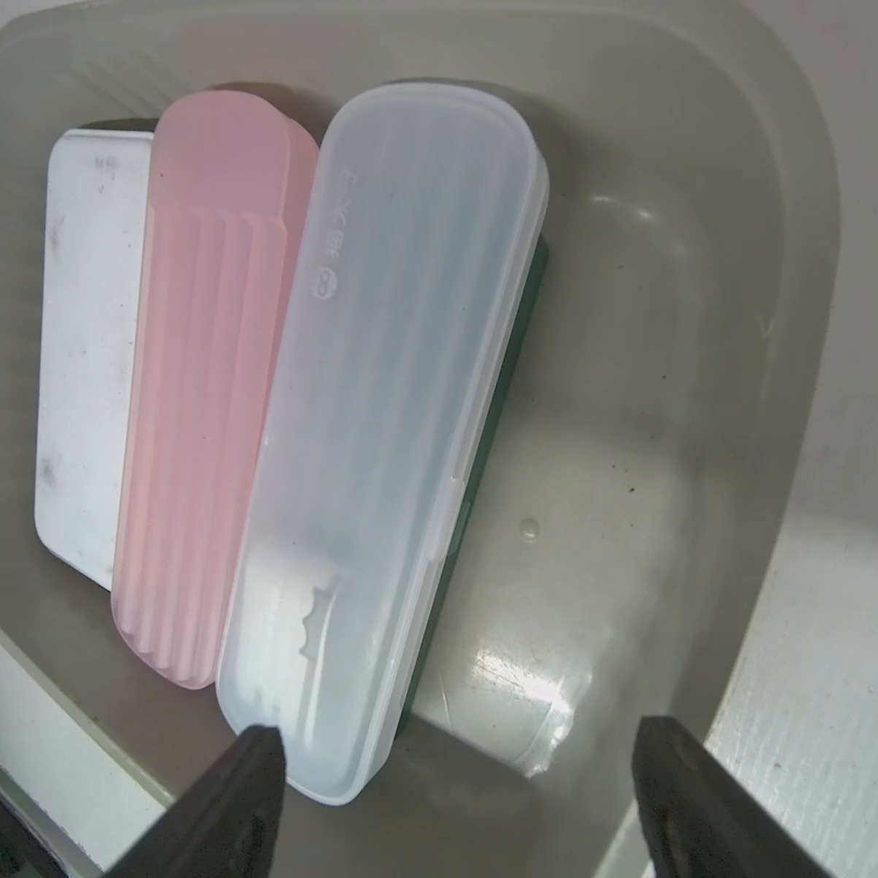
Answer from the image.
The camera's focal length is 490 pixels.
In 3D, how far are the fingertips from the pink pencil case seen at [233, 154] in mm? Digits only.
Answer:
183
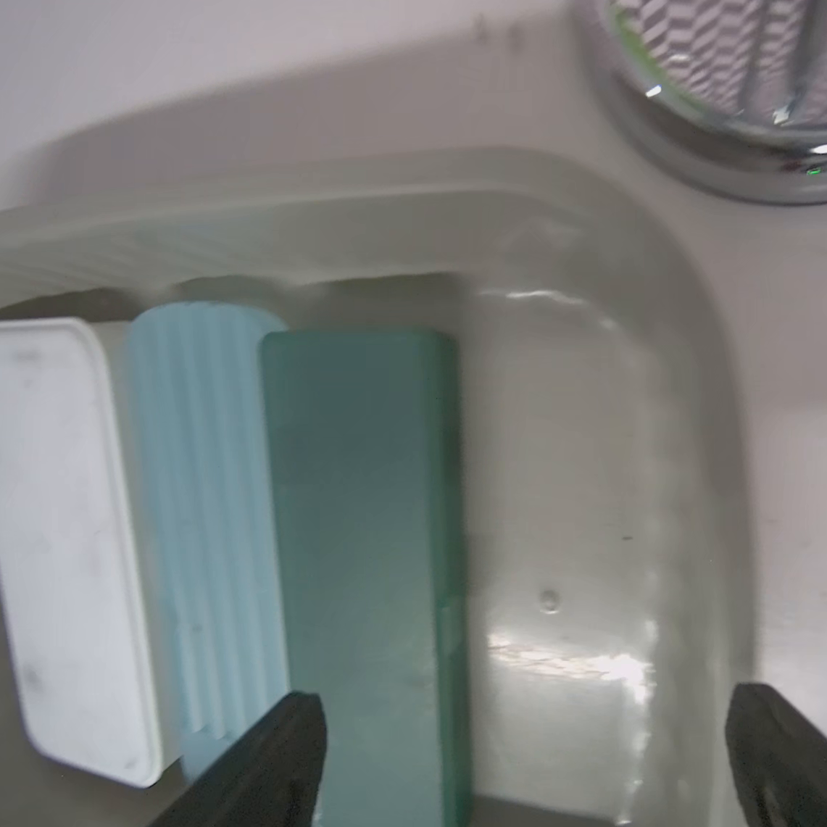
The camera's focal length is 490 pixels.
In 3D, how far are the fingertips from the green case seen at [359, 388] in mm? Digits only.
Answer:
101
